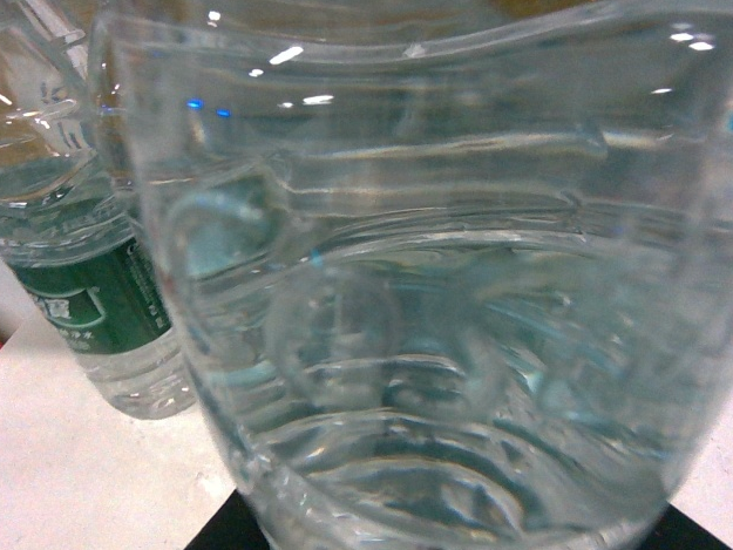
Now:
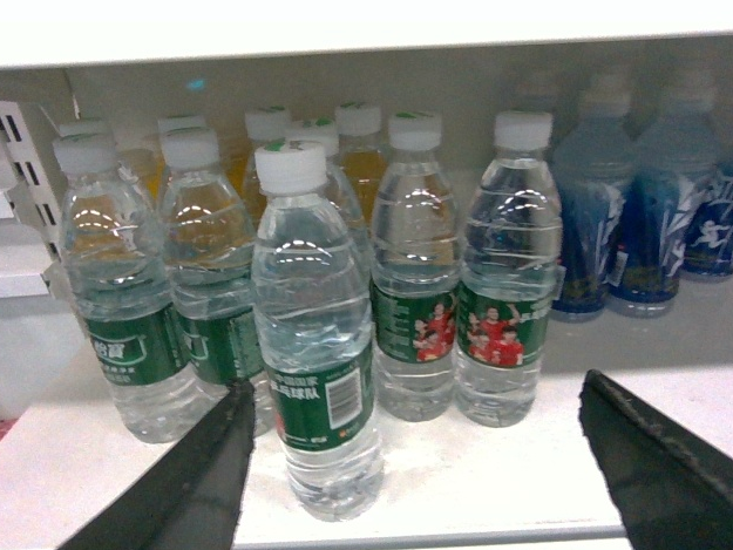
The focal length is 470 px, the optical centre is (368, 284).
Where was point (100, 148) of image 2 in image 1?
out of view
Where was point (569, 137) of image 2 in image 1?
out of view
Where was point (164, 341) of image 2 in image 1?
[133, 293]
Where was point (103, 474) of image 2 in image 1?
[75, 462]
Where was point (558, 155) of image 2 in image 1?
out of view
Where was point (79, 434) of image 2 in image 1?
[51, 399]
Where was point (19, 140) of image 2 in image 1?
out of view
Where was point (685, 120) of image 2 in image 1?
out of view
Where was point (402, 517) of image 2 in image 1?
out of view
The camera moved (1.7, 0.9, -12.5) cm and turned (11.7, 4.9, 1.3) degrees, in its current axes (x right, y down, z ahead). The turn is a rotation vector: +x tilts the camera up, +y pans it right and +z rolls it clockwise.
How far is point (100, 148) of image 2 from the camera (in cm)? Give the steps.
Same point in image 1: out of view, so can't triangulate
Depth ~ 26.9 cm
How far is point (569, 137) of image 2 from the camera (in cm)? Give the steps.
Same point in image 1: out of view, so can't triangulate
Depth ~ 41.6 cm
